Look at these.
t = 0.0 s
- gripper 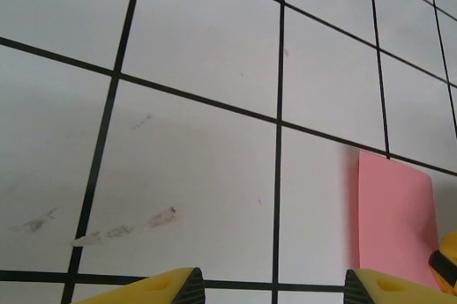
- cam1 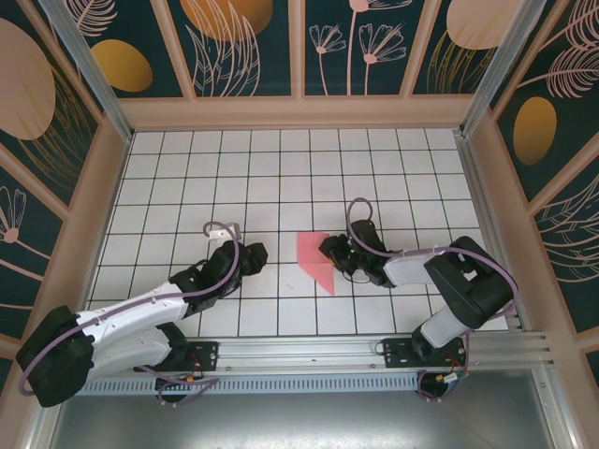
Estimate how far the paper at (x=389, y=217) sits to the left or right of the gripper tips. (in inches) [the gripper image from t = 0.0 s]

3.3 inches right

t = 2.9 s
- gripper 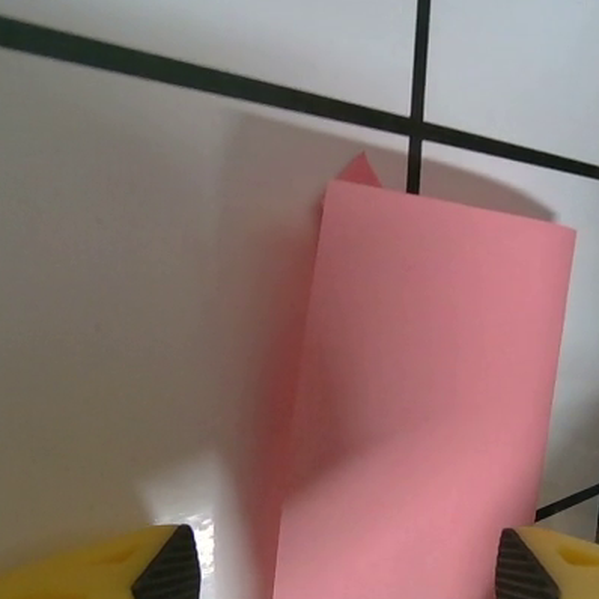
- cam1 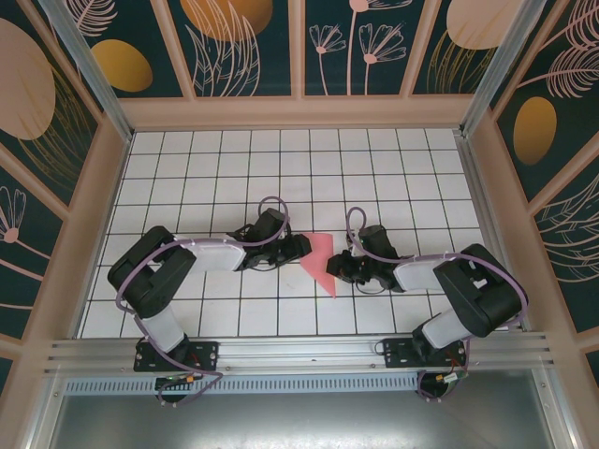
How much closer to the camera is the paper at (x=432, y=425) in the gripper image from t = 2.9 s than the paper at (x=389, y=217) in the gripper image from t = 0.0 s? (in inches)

4.6 inches

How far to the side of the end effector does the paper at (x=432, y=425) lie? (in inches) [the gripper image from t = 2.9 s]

0.8 inches right

